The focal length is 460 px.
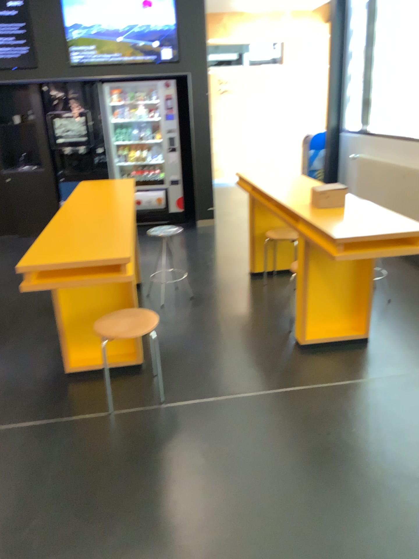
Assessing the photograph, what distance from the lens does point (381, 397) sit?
2510mm

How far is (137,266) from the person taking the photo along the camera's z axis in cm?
456

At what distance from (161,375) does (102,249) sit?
930mm

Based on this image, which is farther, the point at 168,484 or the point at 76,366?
the point at 76,366

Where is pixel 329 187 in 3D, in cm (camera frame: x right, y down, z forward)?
(77, -54, 292)

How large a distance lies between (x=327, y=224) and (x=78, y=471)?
69.9 inches

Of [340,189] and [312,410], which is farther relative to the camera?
[340,189]

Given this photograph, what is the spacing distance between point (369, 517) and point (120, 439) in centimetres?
118

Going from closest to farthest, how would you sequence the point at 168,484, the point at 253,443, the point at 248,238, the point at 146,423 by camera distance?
the point at 168,484, the point at 253,443, the point at 146,423, the point at 248,238

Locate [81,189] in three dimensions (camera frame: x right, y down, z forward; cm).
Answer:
(-107, -70, 387)

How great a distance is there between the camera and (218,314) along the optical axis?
141 inches

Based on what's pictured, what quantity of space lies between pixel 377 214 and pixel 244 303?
141 centimetres

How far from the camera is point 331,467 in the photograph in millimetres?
2053

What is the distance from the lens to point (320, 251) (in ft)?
9.48

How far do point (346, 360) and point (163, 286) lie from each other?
1839 millimetres

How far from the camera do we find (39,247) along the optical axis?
7.64 feet

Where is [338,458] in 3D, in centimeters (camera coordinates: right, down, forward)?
(59, 84, 210)

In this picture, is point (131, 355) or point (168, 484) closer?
point (168, 484)

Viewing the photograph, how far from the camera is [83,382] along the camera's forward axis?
9.11 ft

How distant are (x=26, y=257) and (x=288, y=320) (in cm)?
196

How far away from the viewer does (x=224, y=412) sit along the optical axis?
2.45 meters

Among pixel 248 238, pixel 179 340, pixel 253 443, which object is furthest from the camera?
pixel 248 238

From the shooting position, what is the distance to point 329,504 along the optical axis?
1.87 meters
